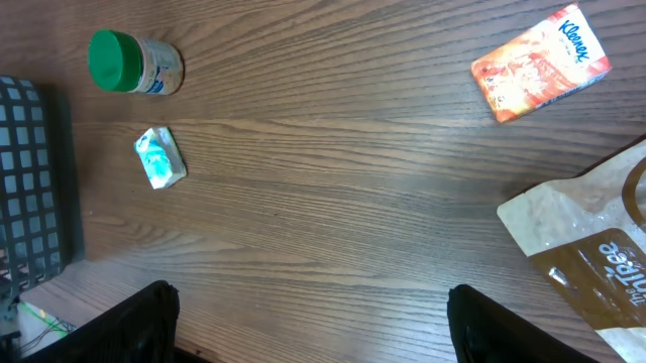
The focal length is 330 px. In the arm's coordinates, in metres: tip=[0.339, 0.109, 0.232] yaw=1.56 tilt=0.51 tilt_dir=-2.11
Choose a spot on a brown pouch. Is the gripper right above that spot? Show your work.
Brown pouch: at (575, 221)
Going straight down, the gripper lands at: (431, 176)
Gap right in the picture ≈ 0.103 m
Gap up in the picture ≈ -0.017 m
Picture right, in the arm's axes = (cos(yaw), sin(yaw)) = (cos(1.56), sin(1.56)) = (0.011, 1.000)
Picture up, in the arm's axes = (-sin(yaw), cos(yaw)) = (-1.000, 0.011)
Move = gap right * picture right + gap up * picture up = 0.103 * (0.011, 1.000) + (-0.017) * (-1.000, 0.011) = (0.018, 0.103) m
New position = tip + move = (0.339, 0.109) + (0.018, 0.103) = (0.357, 0.212) m
Length of the move = sqrt(0.018^2 + 0.103^2) = 0.105 m
Lined up (within 0.02 m)? 0.105 >= 0.02, so no
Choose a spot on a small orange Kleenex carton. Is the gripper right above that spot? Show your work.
Small orange Kleenex carton: at (552, 61)
Going straight down, the gripper lands at: (431, 176)
Gap right in the picture ≈ 0.080 m
Gap up in the picture ≈ 0.094 m
Picture right, in the arm's axes = (cos(yaw), sin(yaw)) = (cos(1.56), sin(1.56)) = (0.011, 1.000)
Picture up, in the arm's axes = (-sin(yaw), cos(yaw)) = (-1.000, 0.011)
Move = gap right * picture right + gap up * picture up = 0.080 * (0.011, 1.000) + 0.094 * (-1.000, 0.011) = (-0.093, 0.081) m
New position = tip + move = (0.339, 0.109) + (-0.093, 0.081) = (0.246, 0.190) m
Length of the move = sqrt((-0.093)^2 + 0.081^2) = 0.123 m
Lined up (within 0.02 m)? 0.123 >= 0.02, so no
